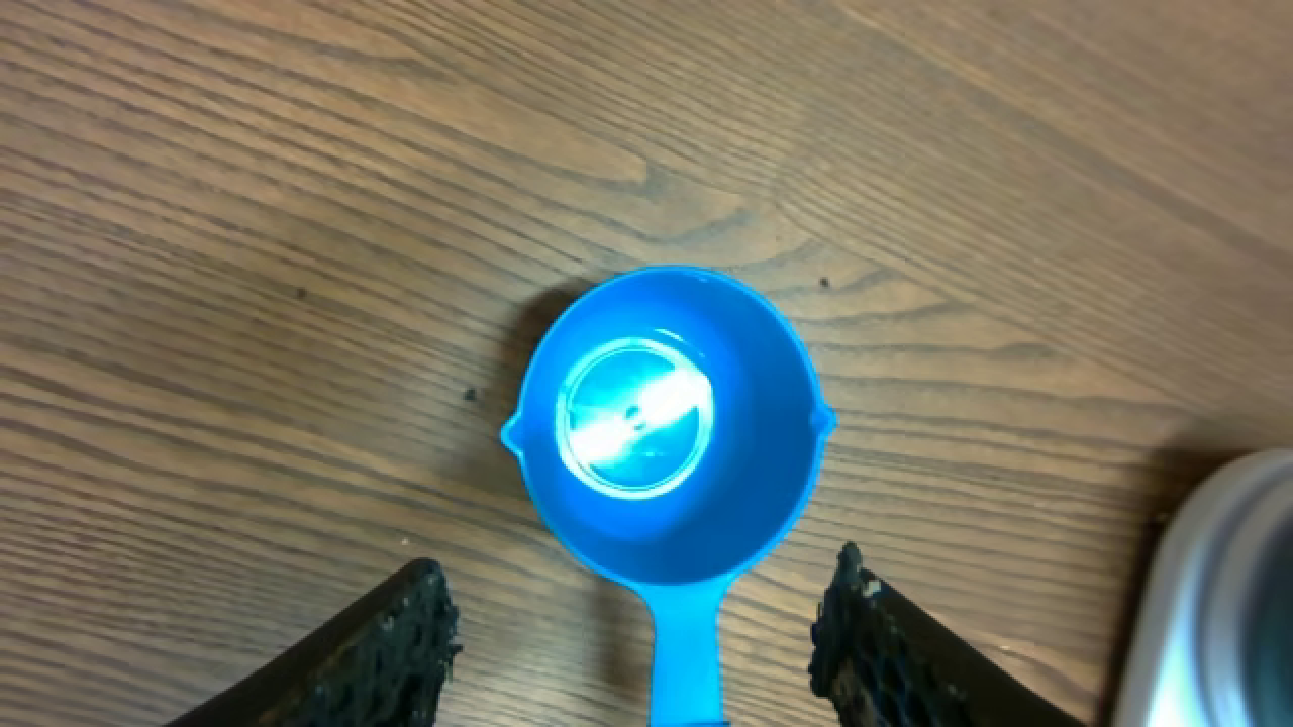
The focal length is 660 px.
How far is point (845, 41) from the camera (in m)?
0.252
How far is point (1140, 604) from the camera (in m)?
0.271
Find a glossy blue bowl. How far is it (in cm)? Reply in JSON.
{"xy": [667, 431], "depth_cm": 21.2}
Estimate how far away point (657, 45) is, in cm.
23.1
